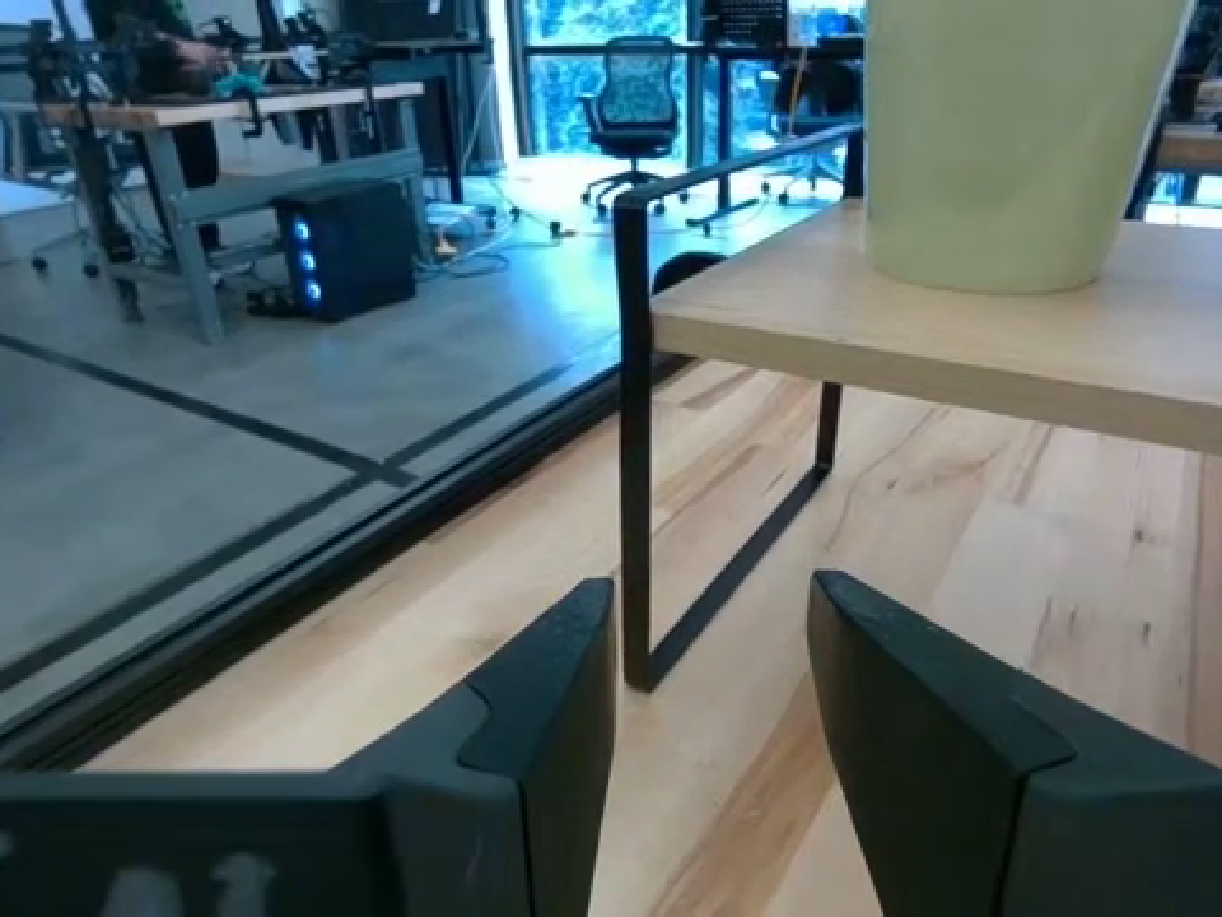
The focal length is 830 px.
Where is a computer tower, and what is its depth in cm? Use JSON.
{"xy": [350, 220], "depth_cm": 316.8}
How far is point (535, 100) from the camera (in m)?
5.239
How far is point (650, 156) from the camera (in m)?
4.940
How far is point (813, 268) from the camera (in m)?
0.284
